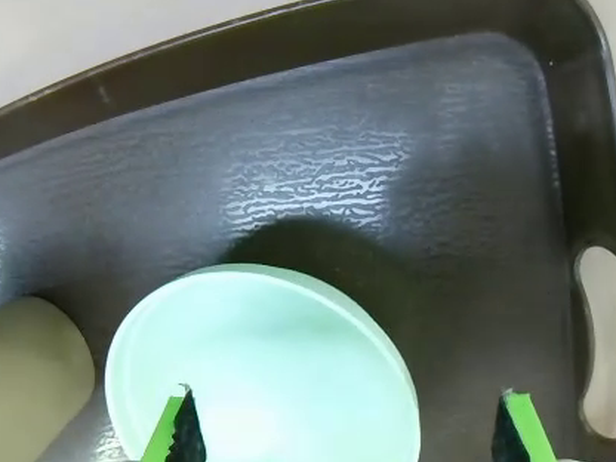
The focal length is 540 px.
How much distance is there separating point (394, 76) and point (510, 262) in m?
0.083

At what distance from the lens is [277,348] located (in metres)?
0.181

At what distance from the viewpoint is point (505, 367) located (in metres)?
0.207

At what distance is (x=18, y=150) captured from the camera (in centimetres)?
23.3

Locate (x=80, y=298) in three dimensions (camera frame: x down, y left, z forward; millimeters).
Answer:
(32, 111, 245)

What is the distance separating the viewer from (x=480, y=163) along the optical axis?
19.1cm

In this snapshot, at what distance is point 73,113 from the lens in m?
0.214

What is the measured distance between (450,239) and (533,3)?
9.2 centimetres

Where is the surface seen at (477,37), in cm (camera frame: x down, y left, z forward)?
(-7.1, -6.1, 18.0)

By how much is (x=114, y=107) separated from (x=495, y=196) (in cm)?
15.7

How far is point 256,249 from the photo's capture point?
0.218 m

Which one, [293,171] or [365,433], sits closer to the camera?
[365,433]

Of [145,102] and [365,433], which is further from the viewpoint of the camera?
[145,102]

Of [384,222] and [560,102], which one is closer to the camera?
[560,102]

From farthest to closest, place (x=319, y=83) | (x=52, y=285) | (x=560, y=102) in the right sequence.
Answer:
(x=52, y=285)
(x=319, y=83)
(x=560, y=102)

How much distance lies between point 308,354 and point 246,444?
0.052 metres

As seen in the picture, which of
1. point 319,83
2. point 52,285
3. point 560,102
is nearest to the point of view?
point 560,102

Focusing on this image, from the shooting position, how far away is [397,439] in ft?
0.555

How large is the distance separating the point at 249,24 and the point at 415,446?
152 millimetres

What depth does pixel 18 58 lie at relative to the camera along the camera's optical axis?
8.86 inches

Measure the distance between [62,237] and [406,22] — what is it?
0.180m

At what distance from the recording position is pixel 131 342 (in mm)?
179

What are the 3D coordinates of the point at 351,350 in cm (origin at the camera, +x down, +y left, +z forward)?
(3.9, -1.4, 17.1)
